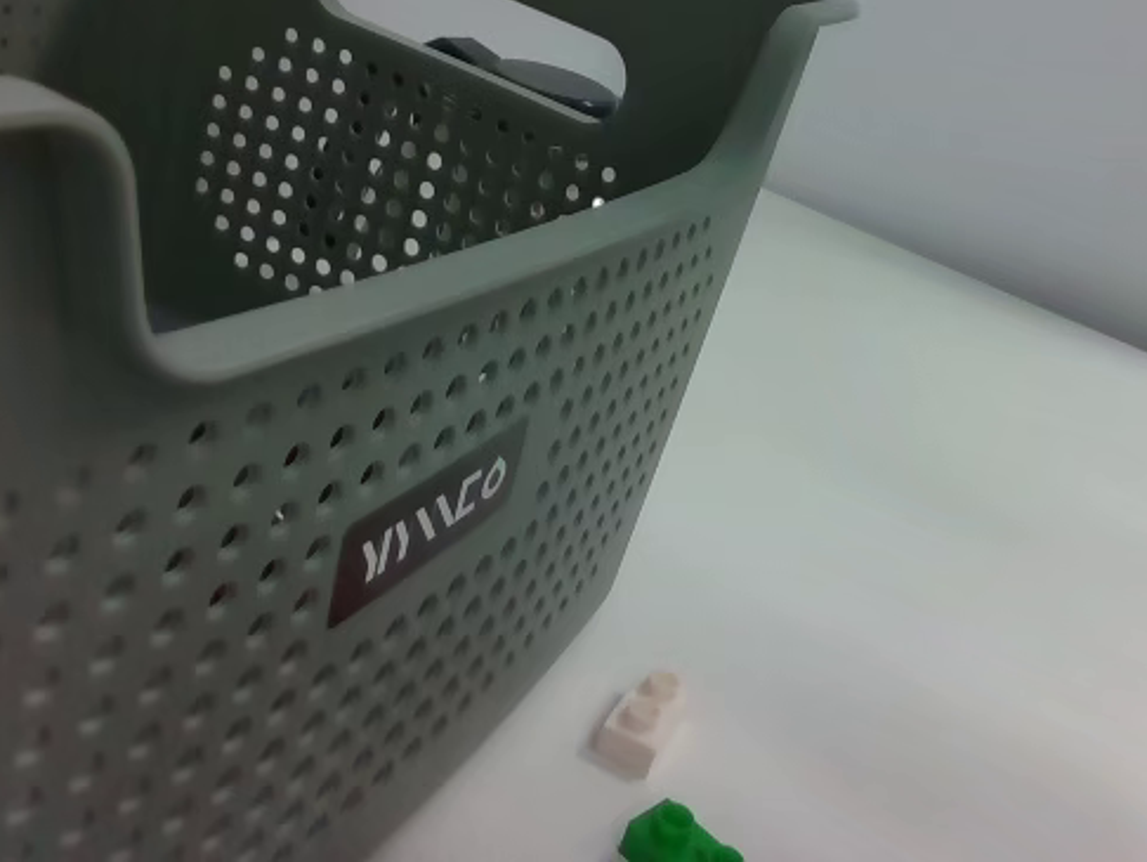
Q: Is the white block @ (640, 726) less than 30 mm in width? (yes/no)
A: yes
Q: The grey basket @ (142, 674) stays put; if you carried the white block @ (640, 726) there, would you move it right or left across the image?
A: left
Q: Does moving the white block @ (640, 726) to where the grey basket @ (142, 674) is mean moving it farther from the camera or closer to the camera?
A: closer
